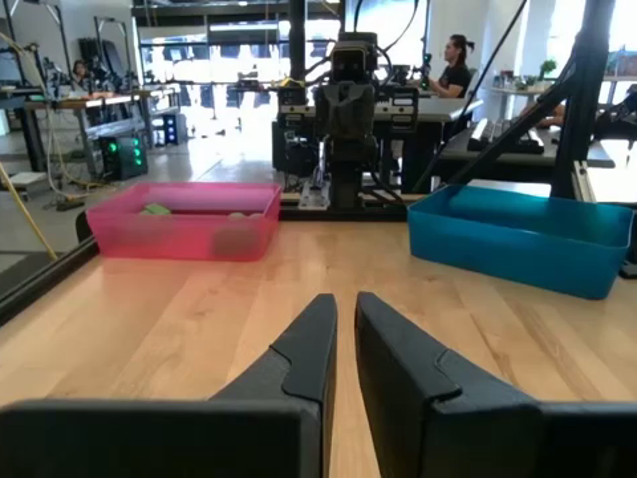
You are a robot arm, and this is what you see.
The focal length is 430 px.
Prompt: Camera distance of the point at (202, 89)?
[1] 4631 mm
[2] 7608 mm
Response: 1

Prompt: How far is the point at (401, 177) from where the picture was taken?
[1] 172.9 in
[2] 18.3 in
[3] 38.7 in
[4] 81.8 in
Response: 3

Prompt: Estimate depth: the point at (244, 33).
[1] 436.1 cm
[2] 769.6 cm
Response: 1

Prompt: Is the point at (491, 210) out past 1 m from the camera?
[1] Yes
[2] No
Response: 2

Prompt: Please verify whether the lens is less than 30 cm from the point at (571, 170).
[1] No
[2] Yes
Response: 1

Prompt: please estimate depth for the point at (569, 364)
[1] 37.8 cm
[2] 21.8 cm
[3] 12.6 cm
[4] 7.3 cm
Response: 1

